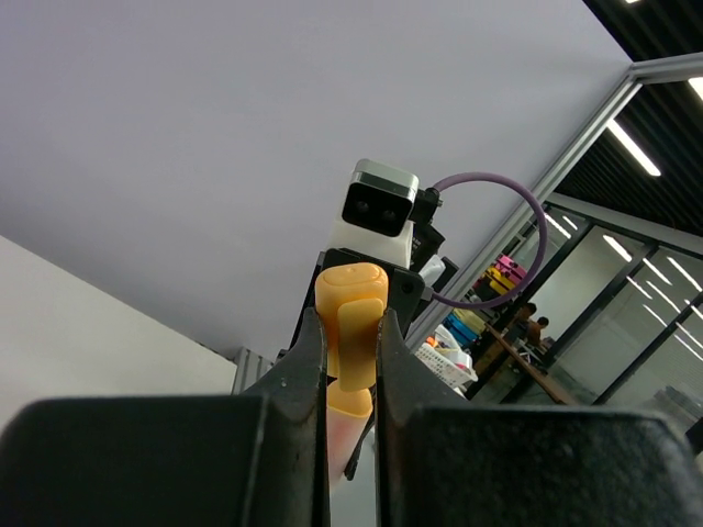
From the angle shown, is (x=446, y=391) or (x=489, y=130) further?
(x=489, y=130)

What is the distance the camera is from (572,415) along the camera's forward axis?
0.034m

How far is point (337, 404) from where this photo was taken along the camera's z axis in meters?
0.193

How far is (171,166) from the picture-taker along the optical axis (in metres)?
0.772

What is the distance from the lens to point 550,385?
3.419 metres

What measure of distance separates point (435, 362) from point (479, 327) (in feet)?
12.879

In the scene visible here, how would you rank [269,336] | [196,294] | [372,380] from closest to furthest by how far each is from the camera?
[372,380]
[196,294]
[269,336]

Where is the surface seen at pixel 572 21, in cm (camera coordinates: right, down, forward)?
(39.8, -45.2, 79.0)

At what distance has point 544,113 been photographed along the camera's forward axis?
0.841 metres

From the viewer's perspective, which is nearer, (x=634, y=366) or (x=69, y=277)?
(x=69, y=277)

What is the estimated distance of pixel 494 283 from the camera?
5677 millimetres

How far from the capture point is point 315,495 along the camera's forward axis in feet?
0.245

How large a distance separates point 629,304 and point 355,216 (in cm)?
545.2

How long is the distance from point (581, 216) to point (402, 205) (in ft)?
20.336

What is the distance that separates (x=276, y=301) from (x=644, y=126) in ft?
12.305

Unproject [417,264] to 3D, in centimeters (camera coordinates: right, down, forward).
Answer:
(5.0, -0.1, 35.8)

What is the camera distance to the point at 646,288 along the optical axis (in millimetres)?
4744

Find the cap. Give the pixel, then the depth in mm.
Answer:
(352, 318), 134 mm
